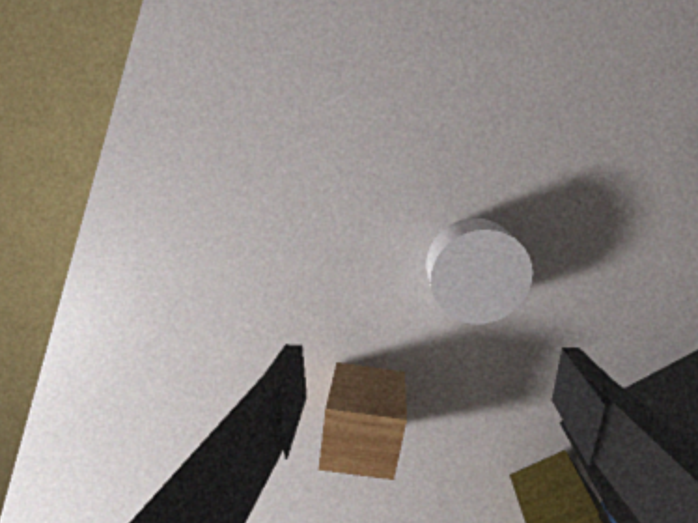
Operator: Can you tell how far the cube at <364, 421> is from the camera?
Options: 7.2 in | 14.6 in | 29.4 in
Robot: 7.2 in
Operator: For the surface at <15, 154> and the surface at <396, 449>, which is farther from the camera?
Options: the surface at <396, 449> | the surface at <15, 154>
Robot: the surface at <15, 154>
Operator: Estimate the distance that separates the surface at <626, 161> and the surface at <396, 449>.
Options: 3.2 in | 1.5 in | 14.6 in | 6.8 in
Robot: 6.8 in
Operator: Check: the cap at <478, 271> nearer than 10 in to camera?
Options: No | Yes
Robot: Yes
Operator: Depth difference? the surface at <417, 391> vs. the surface at <482, 204>.
Options: 1.5 in | 1.0 in
Robot: 1.5 in
Operator: Could you figure out which of the surface at <68, 185> and the surface at <626, 161> is farther away?
Options: the surface at <626, 161> | the surface at <68, 185>
Robot: the surface at <68, 185>
